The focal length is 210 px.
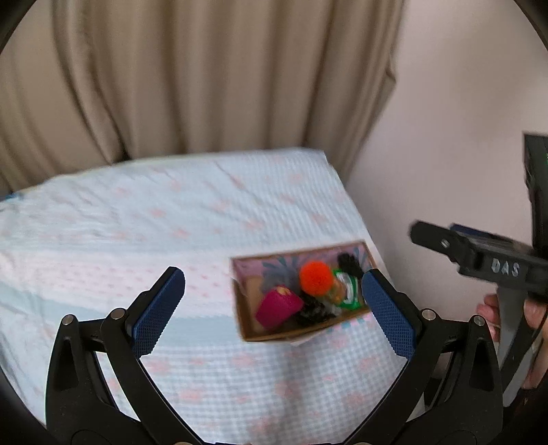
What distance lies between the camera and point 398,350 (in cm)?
6.2

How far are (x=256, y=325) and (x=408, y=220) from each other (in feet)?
1.960

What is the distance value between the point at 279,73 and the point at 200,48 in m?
0.275

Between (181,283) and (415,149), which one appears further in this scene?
(415,149)

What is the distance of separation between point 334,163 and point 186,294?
828mm

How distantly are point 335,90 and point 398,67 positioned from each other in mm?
271

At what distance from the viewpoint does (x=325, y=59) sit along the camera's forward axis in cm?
60.0

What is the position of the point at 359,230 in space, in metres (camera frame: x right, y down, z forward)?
(0.259, 0.056, 0.596)

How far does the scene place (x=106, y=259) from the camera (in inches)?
17.43

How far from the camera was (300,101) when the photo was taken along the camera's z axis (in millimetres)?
679

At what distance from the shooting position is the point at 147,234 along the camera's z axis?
20.32 inches

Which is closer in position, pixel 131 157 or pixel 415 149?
pixel 415 149

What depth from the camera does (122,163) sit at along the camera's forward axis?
65.6 cm

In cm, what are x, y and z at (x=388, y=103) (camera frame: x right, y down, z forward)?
(43.5, -41.1, 63.3)

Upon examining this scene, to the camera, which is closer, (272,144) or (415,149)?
(415,149)

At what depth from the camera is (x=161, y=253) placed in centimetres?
48.9

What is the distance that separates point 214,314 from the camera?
1.359 ft

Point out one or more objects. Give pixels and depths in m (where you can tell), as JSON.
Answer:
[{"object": "pale wall", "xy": [445, 120]}, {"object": "orange pompom", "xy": [316, 278], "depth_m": 0.401}, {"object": "green packet", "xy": [349, 291], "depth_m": 0.437}, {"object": "cardboard box", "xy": [274, 334]}, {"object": "magenta pouch", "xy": [278, 306], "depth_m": 0.365}, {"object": "bed", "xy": [137, 223], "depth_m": 0.534}]
